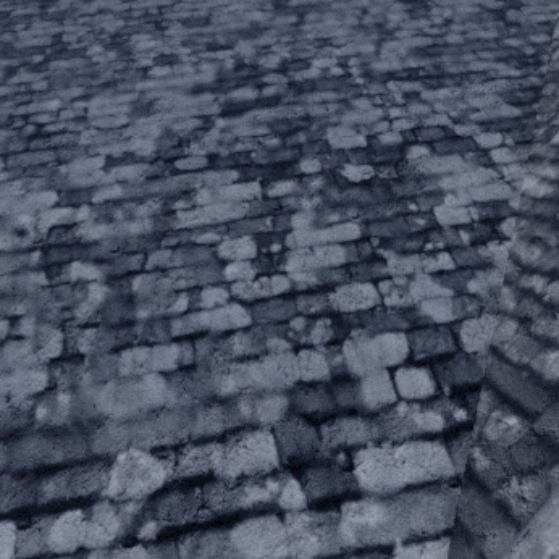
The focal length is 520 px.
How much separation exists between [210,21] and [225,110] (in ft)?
4.46

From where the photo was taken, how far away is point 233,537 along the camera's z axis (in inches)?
124

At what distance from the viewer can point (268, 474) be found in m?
3.31

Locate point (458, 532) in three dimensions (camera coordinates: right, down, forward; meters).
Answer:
(0.96, 1.37, 3.27)

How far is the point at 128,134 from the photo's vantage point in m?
4.38

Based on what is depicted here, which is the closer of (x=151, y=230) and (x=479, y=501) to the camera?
(x=479, y=501)

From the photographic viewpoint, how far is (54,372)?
3.42m

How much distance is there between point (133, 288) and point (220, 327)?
71 centimetres

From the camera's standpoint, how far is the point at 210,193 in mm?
4181

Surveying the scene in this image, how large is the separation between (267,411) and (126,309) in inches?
46.9

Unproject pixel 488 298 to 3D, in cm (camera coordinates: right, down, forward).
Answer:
(147, 10, 399)

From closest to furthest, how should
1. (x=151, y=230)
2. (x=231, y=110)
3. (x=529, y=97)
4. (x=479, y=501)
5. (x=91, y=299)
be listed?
(x=479, y=501) < (x=91, y=299) < (x=151, y=230) < (x=231, y=110) < (x=529, y=97)

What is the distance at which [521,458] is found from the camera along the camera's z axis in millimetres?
3228

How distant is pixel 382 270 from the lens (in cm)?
401

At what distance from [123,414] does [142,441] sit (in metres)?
0.21

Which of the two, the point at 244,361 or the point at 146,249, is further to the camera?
the point at 146,249

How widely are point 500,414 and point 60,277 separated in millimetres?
3055

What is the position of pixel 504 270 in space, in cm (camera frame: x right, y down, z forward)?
(164, -10, 411)

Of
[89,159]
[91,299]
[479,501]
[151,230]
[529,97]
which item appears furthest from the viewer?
[529,97]

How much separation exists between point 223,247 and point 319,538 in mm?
1949

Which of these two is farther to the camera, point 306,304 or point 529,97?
point 529,97

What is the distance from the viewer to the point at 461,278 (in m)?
4.04

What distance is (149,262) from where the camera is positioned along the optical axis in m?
3.84
